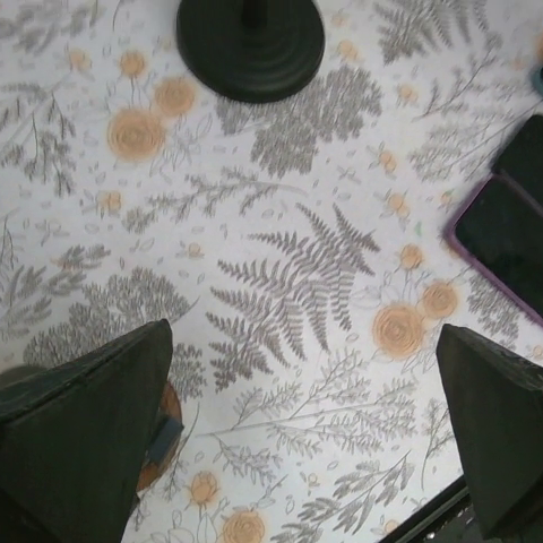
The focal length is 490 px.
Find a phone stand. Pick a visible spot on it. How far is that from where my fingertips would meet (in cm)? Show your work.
Where the fingertips would meet: pixel (301, 338), depth ≈ 14.9 cm
Phone stand: pixel (251, 42), depth ≈ 35.7 cm
Ahead = object depth - fingertip depth = 35.7 - 14.9 = 20.8 cm
Right of the fingertips ≈ -4.0 cm
Down from the fingertips ≈ -19.2 cm
Total distance = sqrt(ahead^2 + right^2 + down^2) = sqrt(20.8^2 + (-4.0)^2 + (-19.2)^2) = 28.6 cm
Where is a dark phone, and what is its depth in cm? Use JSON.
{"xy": [541, 161], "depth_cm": 39.7}
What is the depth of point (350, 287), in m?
0.360
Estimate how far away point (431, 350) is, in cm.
36.5
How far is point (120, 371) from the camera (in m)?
0.114
